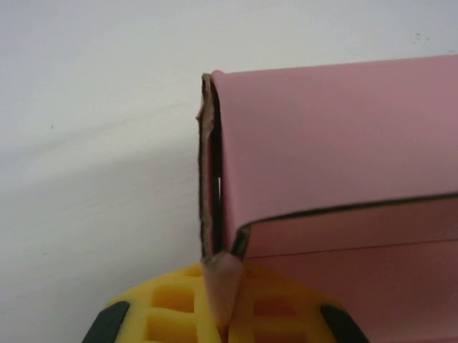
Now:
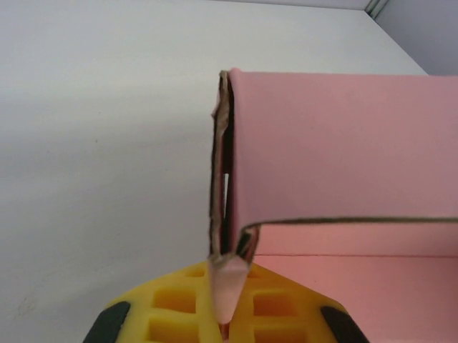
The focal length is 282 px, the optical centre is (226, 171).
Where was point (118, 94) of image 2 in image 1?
[98, 68]
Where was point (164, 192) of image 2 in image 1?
[129, 185]
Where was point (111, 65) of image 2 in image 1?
[99, 39]
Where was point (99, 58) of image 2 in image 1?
[86, 36]
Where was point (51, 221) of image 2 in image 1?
out of view
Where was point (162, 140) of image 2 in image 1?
[142, 113]
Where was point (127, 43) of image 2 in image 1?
[123, 14]
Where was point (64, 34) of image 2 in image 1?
[55, 21]
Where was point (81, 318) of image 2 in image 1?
out of view
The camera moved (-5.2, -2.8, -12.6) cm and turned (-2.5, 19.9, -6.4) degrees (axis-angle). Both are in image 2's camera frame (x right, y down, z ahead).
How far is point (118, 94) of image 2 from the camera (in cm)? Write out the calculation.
In image 1: (98, 68)
Lens distortion: small
With the camera's turn undone = (98, 68) rotated by (2.5, -19.9, 6.4) degrees = (-35, 0)
Shift in x = -35 − 118 = -153 px
Pixels from centre = -35 − 226 = -261 px
Depth = (focal length × move right − pixels from centre × move ahead) ÷ shift = (282 × (-5.2) − (-261) × (-12.6)) ÷ (-153) = (-1466.4 − 3288.6) ÷ (-153) = -4755 ÷ (-153) = 31.1 cm
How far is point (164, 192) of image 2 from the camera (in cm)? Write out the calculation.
In image 1: (129, 185)
Lens distortion: small
With the camera's turn undone = (129, 185) rotated by (2.5, -19.9, 6.4) degrees = (-2, 155)
Shift in x = -2 − 164 = -166 px
Pixels from centre = -2 − 226 = -228 px
Depth = (focal length × move right − pixels from centre × move ahead) ÷ shift = (282 × (-5.2) − (-228) × (-12.6)) ÷ (-166) = (-1466.4 − 2872.8) ÷ (-166) = -4339.2 ÷ (-166) = 26.1 cm
